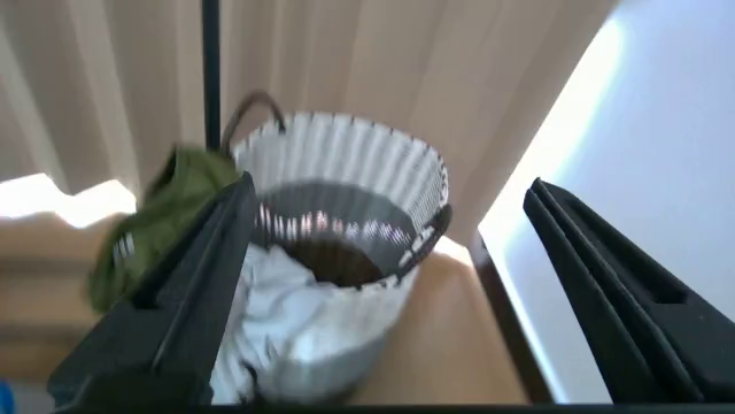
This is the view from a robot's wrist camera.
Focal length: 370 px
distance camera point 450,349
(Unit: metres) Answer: 0.979 metres
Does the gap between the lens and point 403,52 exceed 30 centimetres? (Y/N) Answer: Y
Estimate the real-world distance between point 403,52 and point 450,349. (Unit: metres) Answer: 0.737 metres
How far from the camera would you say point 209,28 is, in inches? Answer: 17.5 inches
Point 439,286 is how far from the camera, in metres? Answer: 1.127 metres
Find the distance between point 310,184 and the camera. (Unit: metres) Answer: 0.758 metres
